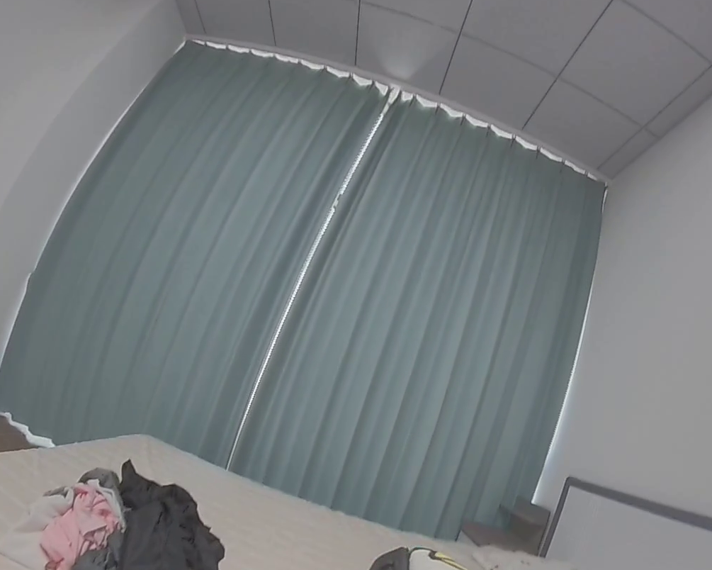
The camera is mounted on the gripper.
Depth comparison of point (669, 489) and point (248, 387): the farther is point (248, 387).
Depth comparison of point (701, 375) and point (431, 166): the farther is point (431, 166).
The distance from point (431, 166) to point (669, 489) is 7 feet.
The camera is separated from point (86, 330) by 6 feet.
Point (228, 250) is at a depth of 7 feet.
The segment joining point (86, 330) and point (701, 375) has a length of 10 feet.
